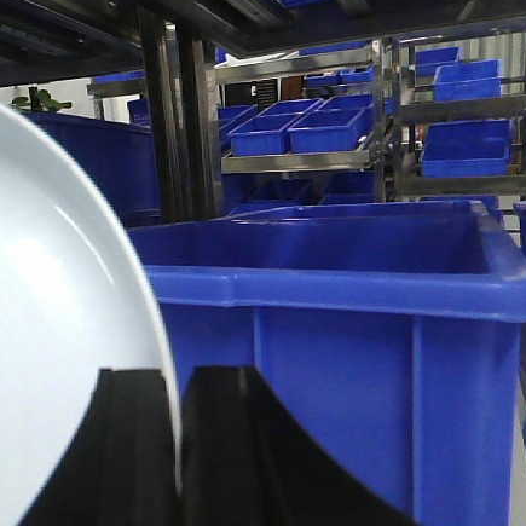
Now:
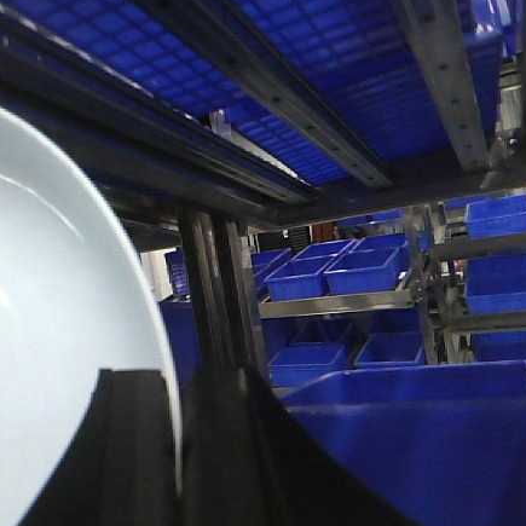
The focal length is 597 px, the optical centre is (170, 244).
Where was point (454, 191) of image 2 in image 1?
[431, 21]
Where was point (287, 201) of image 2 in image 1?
[258, 22]
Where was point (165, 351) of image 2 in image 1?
moved
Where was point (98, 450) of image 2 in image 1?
on the gripper
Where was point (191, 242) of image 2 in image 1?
[154, 60]
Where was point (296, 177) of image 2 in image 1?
out of view
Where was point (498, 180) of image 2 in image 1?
[479, 10]
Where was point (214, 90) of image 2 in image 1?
out of view
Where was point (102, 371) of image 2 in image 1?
on the gripper
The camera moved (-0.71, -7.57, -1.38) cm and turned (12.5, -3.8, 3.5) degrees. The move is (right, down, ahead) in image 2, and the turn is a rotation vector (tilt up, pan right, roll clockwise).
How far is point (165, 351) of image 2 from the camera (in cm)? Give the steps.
In image 1: it moved, so can't triangulate
Depth ≈ 13.0 cm
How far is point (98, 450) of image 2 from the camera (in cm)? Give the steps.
In image 1: it moves with the camera, so can't triangulate
Depth ≈ 9.1 cm
